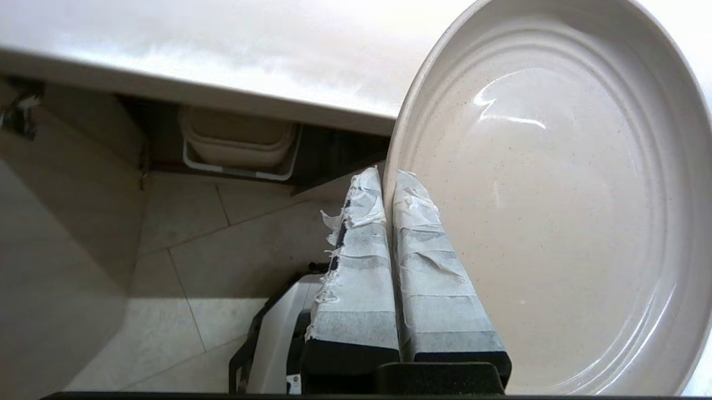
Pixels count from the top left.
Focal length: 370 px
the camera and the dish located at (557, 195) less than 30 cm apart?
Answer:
yes
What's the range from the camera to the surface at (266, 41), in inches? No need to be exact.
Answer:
10 in
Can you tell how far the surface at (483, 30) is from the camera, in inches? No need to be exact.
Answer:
6 in
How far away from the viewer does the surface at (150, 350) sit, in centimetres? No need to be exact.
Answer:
99 cm
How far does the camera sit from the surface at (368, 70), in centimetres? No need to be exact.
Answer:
29 cm
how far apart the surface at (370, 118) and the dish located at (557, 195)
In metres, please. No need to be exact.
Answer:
0.16 m
